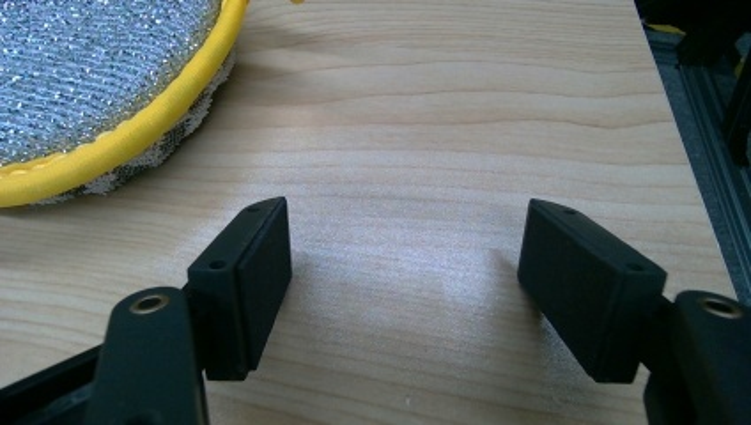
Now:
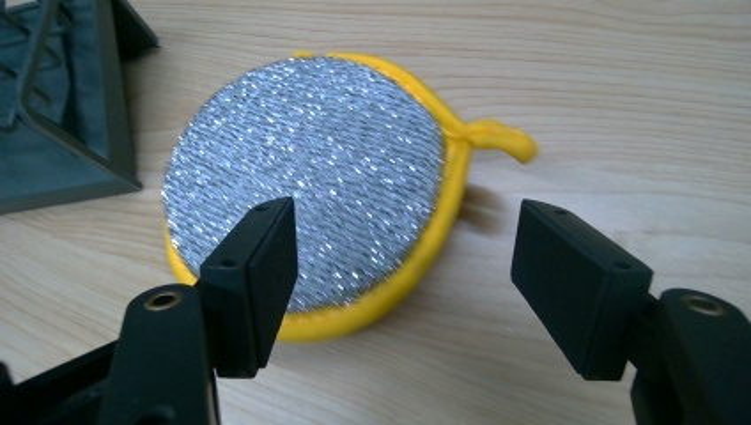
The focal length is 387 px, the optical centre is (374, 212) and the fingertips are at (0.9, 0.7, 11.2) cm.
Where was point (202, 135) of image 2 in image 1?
out of view
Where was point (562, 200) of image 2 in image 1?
[364, 73]
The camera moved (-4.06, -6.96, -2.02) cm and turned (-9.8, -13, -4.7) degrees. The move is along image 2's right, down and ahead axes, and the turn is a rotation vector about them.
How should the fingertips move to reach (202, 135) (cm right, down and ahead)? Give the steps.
In image 1: out of view, so can't triangulate
Estimated depth ≈ 15.1 cm
Right of the camera = (x - centre x) * depth / focal length = (202 - 374) * 15.1 / 387 = -6.7 cm
Down from the camera = (y - centre y) * depth / focal length = (135 - 212) * 15.1 / 387 = -3.0 cm
Offset = (right, down, depth) - fingertips = (-6.7, -3.0, 15.1) - (0.9, 0.7, 11.2) = (-7.6, -3.7, 3.9) cm
Between the fingers? no
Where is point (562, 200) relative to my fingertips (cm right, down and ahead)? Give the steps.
In image 1: (364, 73)
Lens distortion: small
Without the rotation = (364, 73) rotated by (9.8, 13, 4.7) degrees = (472, -9)
Disparity in y = -9 - 200 = -209 px
Pixels from centre = -9 - 212 = -221 px
Depth = (focal length * move down - pixels from centre * move ahead) / disparity = (387 * (-6.96) - (-221) * (-2.02)) / (-209) = (-2693.52 - 446.42) / (-209) = -3139.94 / (-209) = 15.0 cm
Right of the camera = (x - centre x) * depth / focal length = (562 - 374) * 15.0 / 387 = 7.3 cm
Down from the camera = (y - centre y) * depth / focal length = (200 - 212) * 15.0 / 387 = -0.5 cm
Offset = (right, down, depth) - fingertips = (7.3, -0.5, 15.0) - (0.9, 0.7, 11.2) = (6.4, -1.2, 3.8) cm
Between the fingers? no
